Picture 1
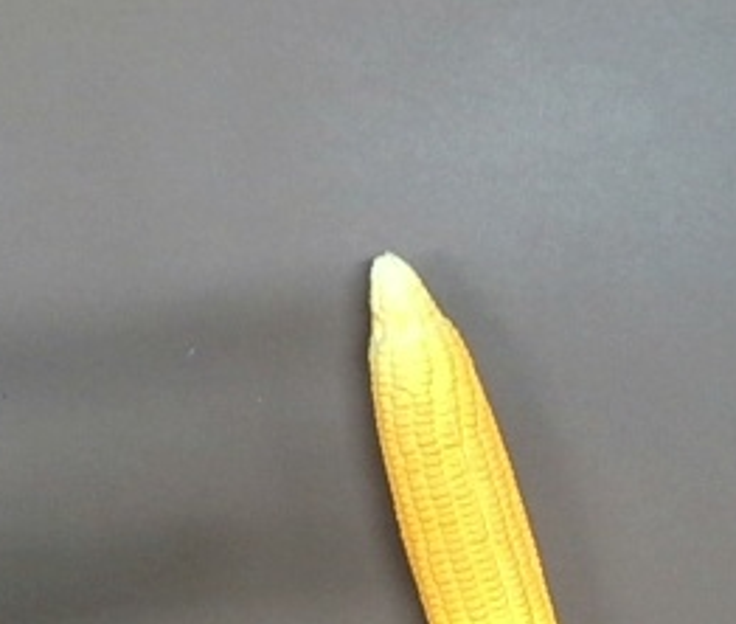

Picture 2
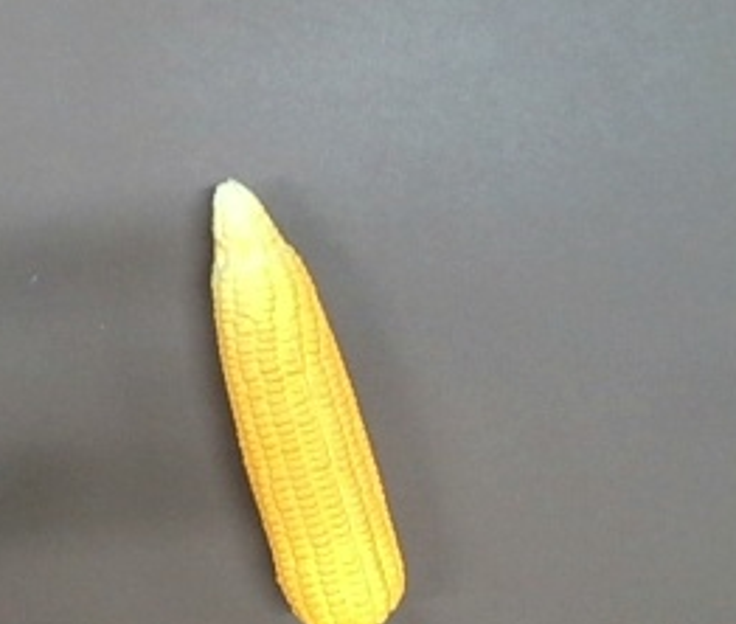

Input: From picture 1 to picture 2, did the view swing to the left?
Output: no
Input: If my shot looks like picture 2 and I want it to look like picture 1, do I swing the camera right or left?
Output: left
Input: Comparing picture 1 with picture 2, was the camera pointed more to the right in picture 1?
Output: no
